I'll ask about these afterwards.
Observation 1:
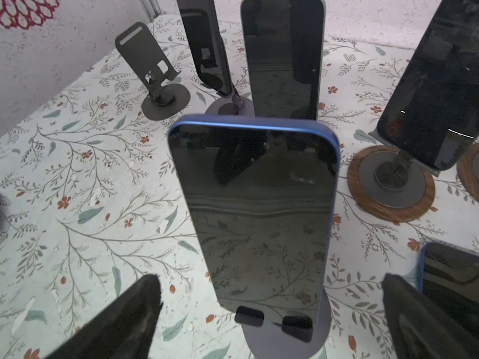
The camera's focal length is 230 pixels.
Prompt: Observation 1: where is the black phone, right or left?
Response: right

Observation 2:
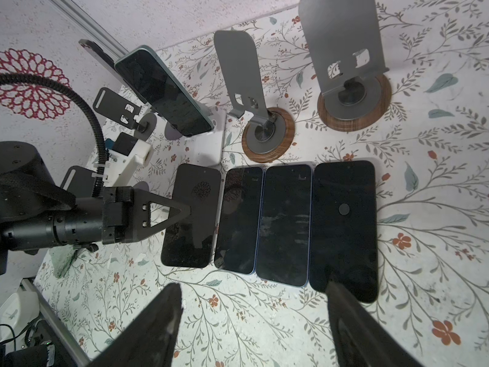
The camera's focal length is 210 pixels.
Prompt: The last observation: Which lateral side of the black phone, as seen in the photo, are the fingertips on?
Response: left

